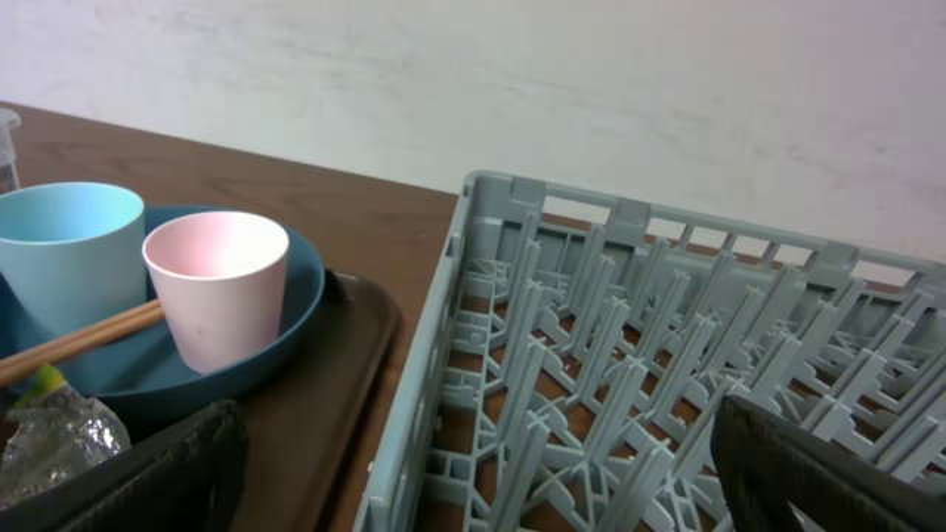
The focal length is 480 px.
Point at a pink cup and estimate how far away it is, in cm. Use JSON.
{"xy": [215, 251], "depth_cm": 30.3}
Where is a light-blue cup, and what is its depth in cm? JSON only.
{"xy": [74, 272], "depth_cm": 25.7}
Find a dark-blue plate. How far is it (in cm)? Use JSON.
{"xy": [133, 374], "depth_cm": 28.4}
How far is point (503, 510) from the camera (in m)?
0.225
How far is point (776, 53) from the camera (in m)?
0.497
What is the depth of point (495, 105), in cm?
55.2
